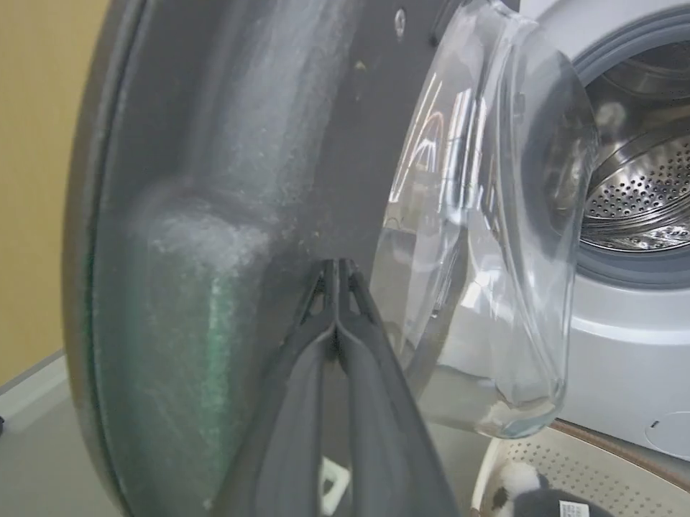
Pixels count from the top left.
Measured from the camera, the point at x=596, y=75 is 0.389 meters away.
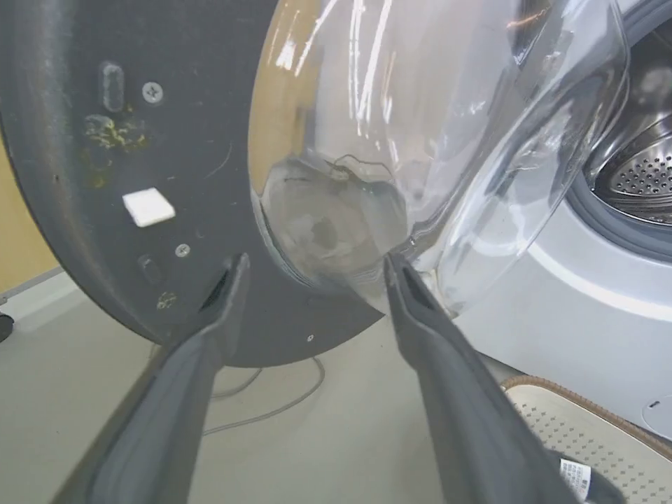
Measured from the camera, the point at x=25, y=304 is 0.734 meters away.
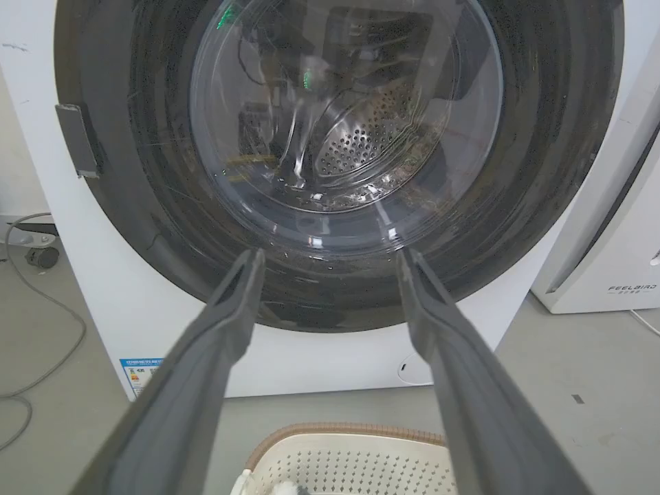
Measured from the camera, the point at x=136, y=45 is 0.255 meters away.
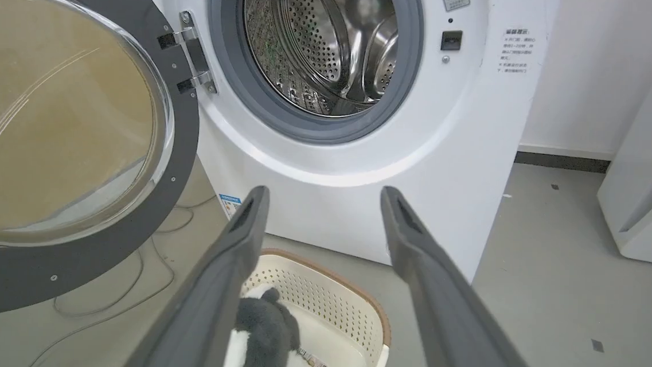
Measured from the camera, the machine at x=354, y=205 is 0.547 meters away.
